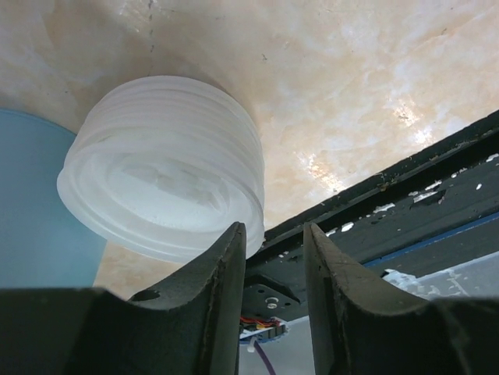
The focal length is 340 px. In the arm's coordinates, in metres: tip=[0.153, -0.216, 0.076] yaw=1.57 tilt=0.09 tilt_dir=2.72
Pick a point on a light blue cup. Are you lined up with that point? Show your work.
Light blue cup: at (0, 195)
Where the gripper would land: (270, 140)
Gap right in the image ~ -0.124 m
Gap up in the image ~ 0.009 m, ignoring height (the point only appears below the landing spot because of the viewpoint)
Image right, in the arm's axes = (cos(yaw), sin(yaw)) = (cos(1.57), sin(1.57)) = (0.001, 1.000)
Image up, in the arm's axes = (-sin(yaw), cos(yaw)) = (-1.000, 0.001)
Move = gap right * image right + gap up * image up = -0.124 * (0.001, 1.000) + 0.009 * (-1.000, 0.001) = (-0.009, -0.124) m
Target = tip + move = (0.153, -0.216) + (-0.009, -0.124) = (0.144, -0.340) m
Length of the move = sqrt((-0.009)**2 + (-0.124)**2) = 0.124 m
Lined up (within 0.02 m)? 0.124 >= 0.02, so no
